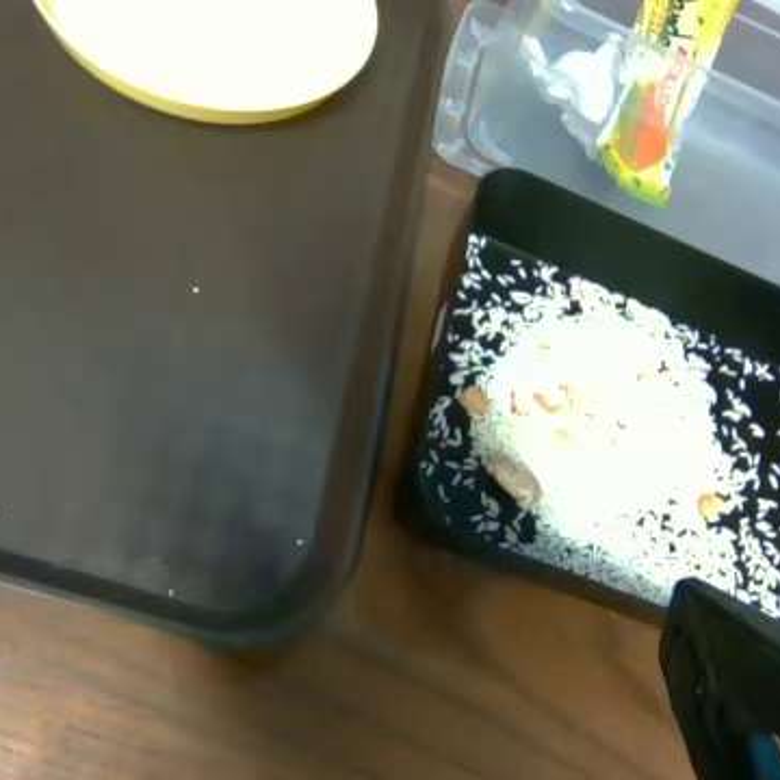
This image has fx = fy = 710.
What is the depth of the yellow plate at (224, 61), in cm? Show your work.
Real size ≈ 14.6 cm
Edge pixels: (79, 61), (365, 61)
Size in pixels = 365 - 79 = 286 px
Distance = focal length · real size / size in pixels = 710 · 14.6 / 286 = 36.2 cm
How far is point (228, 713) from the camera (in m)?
0.25
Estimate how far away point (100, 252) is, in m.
0.30
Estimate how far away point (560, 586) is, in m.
0.29
